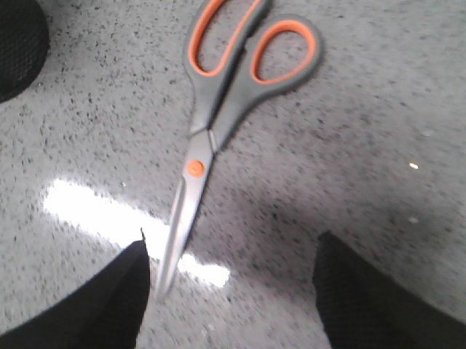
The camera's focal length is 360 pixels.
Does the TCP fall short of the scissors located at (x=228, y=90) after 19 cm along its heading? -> Nope.
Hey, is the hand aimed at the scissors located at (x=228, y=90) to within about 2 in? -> Yep.
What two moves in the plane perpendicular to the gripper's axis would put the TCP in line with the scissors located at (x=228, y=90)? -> 0.3 cm left, 3.9 cm up.
